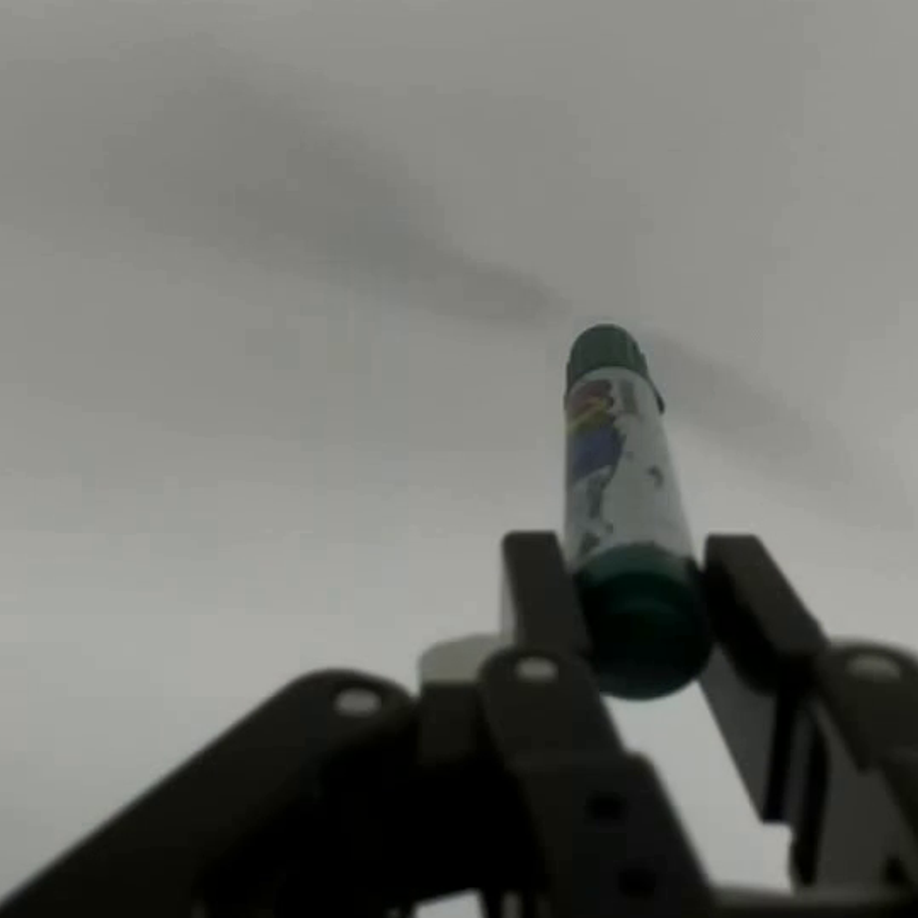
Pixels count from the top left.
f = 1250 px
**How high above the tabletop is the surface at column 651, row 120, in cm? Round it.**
0 centimetres

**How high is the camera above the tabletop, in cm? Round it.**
25 centimetres

